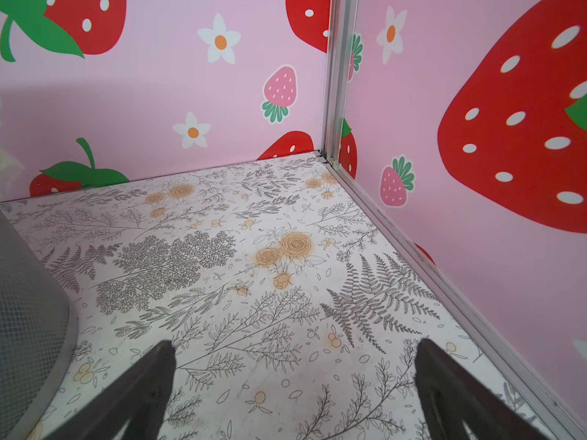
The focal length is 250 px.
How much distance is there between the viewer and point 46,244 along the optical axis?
0.33m

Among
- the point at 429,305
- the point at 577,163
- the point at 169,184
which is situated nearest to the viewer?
the point at 577,163

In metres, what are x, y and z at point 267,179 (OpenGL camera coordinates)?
(-0.047, 0.069, -0.442)

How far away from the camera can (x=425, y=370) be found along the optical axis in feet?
0.29

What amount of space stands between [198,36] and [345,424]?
1.615ft

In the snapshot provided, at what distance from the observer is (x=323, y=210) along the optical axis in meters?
0.38

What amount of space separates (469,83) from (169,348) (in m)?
0.33

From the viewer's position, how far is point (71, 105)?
0.38 meters

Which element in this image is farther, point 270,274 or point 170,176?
point 170,176

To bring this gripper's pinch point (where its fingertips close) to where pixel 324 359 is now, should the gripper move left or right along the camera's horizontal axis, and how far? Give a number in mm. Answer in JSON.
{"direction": "right", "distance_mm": 26}

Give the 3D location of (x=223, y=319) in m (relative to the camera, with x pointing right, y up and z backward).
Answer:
(-0.070, -0.094, -0.251)

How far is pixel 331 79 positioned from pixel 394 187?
23.0cm

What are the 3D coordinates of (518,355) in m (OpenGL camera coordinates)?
(0.243, -0.137, -0.267)

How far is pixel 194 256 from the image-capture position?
312 millimetres

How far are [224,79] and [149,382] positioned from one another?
44.8cm

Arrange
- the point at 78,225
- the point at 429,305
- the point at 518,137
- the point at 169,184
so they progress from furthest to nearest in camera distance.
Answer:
1. the point at 169,184
2. the point at 78,225
3. the point at 429,305
4. the point at 518,137

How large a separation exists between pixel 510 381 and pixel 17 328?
0.39 meters

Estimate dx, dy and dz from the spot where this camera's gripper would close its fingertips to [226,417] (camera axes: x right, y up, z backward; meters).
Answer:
(-0.053, -0.094, -0.098)

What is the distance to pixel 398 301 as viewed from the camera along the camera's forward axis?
0.27 metres

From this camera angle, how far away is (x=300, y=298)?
26.8 centimetres

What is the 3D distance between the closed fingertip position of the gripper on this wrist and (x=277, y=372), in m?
0.14

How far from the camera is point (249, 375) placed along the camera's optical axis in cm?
21.5

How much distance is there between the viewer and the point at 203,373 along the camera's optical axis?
0.22 m

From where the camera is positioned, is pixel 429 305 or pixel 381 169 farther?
pixel 381 169

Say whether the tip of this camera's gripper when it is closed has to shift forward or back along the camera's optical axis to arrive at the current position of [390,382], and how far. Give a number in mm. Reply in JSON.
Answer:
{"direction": "forward", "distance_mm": 116}

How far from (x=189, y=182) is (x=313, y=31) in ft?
1.08
